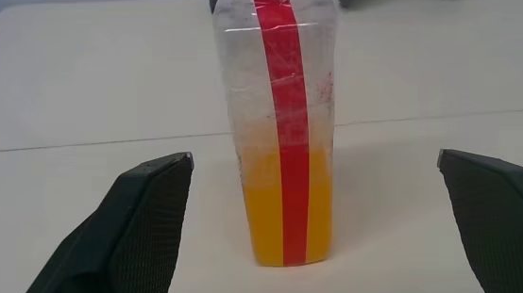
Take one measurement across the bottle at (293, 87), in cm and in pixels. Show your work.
Actual size ≈ 4.1 cm
Edges: (225, 91), (333, 86)
Size in the image = √((333 - 225)² + (91 - 86)²) = 108 px
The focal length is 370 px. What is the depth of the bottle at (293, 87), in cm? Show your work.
Distance from the camera = focal length × actual size / size in the image = 370 × 4.1 / 108 = 14.0 cm
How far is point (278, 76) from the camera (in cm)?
13.5
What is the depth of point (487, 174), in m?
0.081
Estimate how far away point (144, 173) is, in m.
0.078
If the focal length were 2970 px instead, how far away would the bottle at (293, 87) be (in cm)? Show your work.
Distance from the camera = focal length × actual size / size in the image = 2970 × 4.1 / 108 = 112.7 cm
